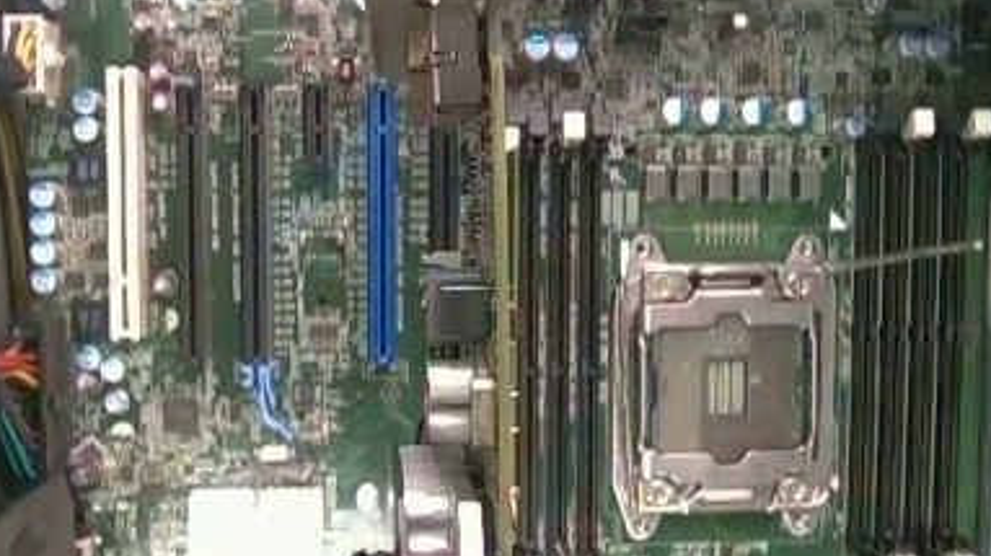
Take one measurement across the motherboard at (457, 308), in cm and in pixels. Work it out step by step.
Real span: about 31.5 cm
Opposite edges: (45, 302), (981, 317)
Span in pixels = sqrt((981 - 45)^2 + (317 - 302)^2) = 936 px
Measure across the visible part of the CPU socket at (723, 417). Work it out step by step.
Real span: about 8.3 cm
Opposite edges: (723, 265), (723, 510)
Span in pixels = 510 - 265 = 245 px
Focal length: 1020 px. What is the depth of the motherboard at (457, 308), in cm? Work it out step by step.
Distance from the camera = focal length * real span / span in pixels = 1020 * 31.5 / 936 = 34.3 cm
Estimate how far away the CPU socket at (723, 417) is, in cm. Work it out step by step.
Distance from the camera = focal length * real span / span in pixels = 1020 * 8.3 / 245 = 34.6 cm
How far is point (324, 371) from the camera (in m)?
0.339
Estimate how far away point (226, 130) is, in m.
0.333
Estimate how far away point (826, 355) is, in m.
0.344
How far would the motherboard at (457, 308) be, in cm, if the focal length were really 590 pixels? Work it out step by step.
Distance from the camera = focal length * real span / span in pixels = 590 * 31.5 / 936 = 19.9 cm
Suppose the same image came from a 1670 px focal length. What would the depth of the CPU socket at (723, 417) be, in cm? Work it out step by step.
Distance from the camera = focal length * real span / span in pixels = 1670 * 8.3 / 245 = 56.6 cm
